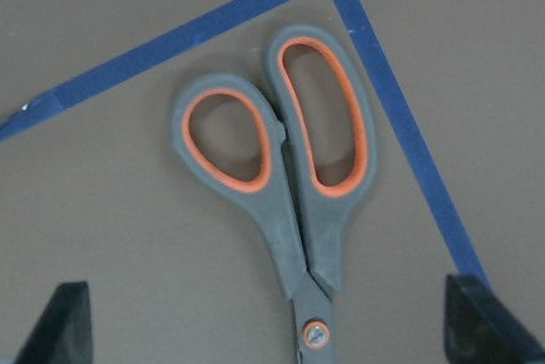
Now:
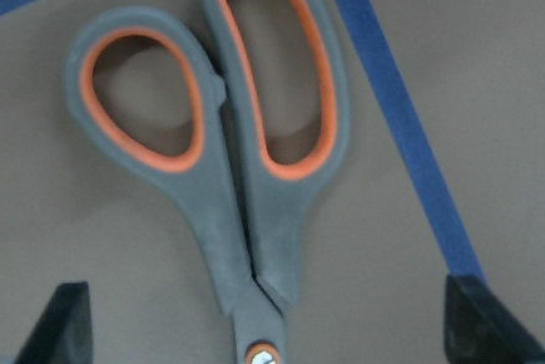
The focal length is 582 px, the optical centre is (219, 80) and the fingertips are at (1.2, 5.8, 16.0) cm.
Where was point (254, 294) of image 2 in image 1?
[308, 283]
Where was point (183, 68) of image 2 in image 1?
[255, 117]
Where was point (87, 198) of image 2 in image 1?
[184, 212]
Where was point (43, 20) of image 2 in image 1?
[153, 84]
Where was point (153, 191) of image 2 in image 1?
[234, 207]
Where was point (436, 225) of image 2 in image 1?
[445, 231]
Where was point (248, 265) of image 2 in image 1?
[304, 261]
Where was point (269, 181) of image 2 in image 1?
[319, 198]
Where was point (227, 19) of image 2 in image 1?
[285, 81]
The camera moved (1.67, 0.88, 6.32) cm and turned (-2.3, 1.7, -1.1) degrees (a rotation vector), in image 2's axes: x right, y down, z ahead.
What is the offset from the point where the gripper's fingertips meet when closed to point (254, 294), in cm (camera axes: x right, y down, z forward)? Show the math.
In image 1: (308, 283)
Lens distortion: small
Corrected for the turn = (308, 283) rotated by (2.3, -1.7, 1.1) degrees = (286, 258)
Disparity in y = 258 - 294 = -36 px
Pixels from centre = 258 - 80 = 178 px
Depth = (focal length · move down - pixels from centre · move ahead) / disparity = (582 · 0.88 - 178 · 6.32) / (-36) = (512.16 - 1124.96) / (-36) = -612.8 / (-36) = 17.0 cm
Right of the camera = (x - centre x) · depth / focal length = (254 - 219) · 17.0 / 582 = 1.0 cm
Down from the camera = (y - centre y) · depth / focal length = (294 - 80) · 17.0 / 582 = 6.3 cm
Offset = (right, down, depth) - fingertips = (1.0, 6.3, 17.0) - (1.2, 5.8, 16.0) = (-0.2, 0.5, 1.0) cm
Would closing now pinch that exact spot? maybe
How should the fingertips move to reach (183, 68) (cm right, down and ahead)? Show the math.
In image 1: (255, 117)
Lens distortion: small
Corrected for the turn = (255, 117) rotated by (2.3, -1.7, 1.1) degrees = (237, 94)
Disparity in x = 237 - 183 = 54 px
Pixels from centre = 237 - 219 = 18 px
Depth = (focal length · move right - pixels from centre · move ahead) / disparity = (582 · 1.67 - 18 · 6.32) / 54 = (971.94 - 113.76) / 54 = 858.18 / 54 = 15.9 cm
Right of the camera = (x - centre x) · depth / focal length = (183 - 219) · 15.9 / 582 = -1.0 cm
Down from the camera = (y - centre y) · depth / focal length = (68 - 80) · 15.9 / 582 = -0.3 cm
Offset = (right, down, depth) - fingertips = (-1.0, -0.3, 15.9) - (1.2, 5.8, 16.0) = (-2.2, -6.1, -0.1) cm
Would closing now pinch that exact spot? no
